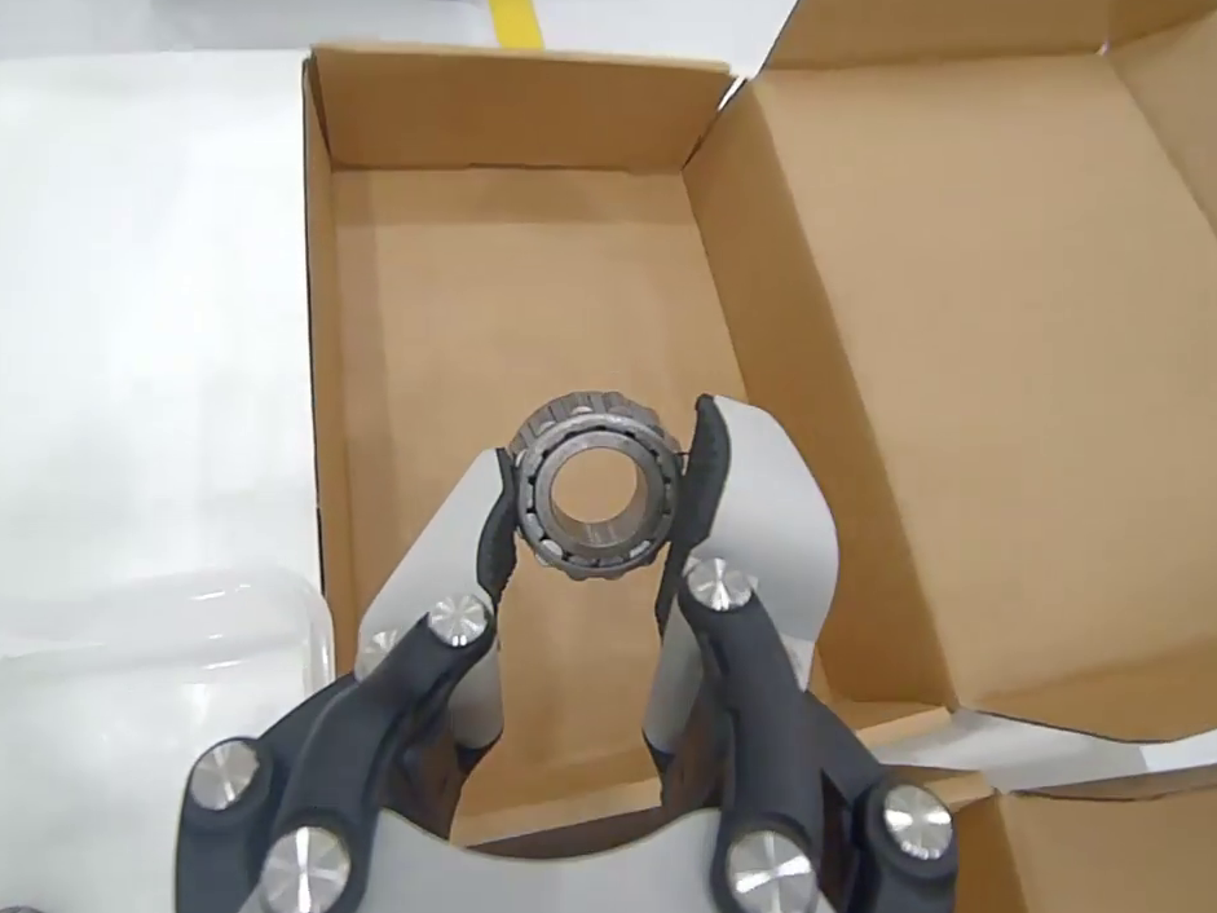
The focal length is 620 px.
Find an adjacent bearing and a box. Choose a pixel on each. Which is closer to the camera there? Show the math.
Adjacent bearing: at (578, 422), depth ≈ 12.4 cm
Box: at (1079, 332), depth ≈ 25.4 cm
Compare the depths: 12.4 < 25.4
Answer: adjacent bearing
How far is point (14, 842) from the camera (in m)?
0.208
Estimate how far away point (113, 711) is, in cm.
22.8
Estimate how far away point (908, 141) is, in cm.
28.7
